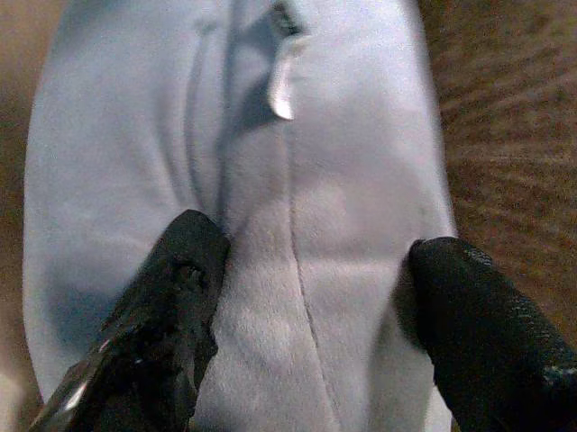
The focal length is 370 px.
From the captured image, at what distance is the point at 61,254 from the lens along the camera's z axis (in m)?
0.102

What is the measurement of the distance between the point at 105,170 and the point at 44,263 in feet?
0.105

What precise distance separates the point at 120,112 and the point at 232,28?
0.041m

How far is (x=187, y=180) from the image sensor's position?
0.101m

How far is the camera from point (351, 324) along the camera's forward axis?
3.38 inches

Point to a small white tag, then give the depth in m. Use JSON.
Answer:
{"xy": [280, 91], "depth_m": 0.092}

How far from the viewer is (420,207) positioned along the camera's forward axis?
96mm

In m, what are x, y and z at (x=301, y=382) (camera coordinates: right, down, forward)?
(0.004, 0.039, 0.082)

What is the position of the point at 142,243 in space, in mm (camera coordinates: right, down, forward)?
(-39, 8, 100)

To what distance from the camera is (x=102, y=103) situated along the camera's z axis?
109 millimetres

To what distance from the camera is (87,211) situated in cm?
10.4

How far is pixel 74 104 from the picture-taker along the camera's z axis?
0.112 meters

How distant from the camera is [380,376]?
84mm

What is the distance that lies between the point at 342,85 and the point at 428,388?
0.253 feet
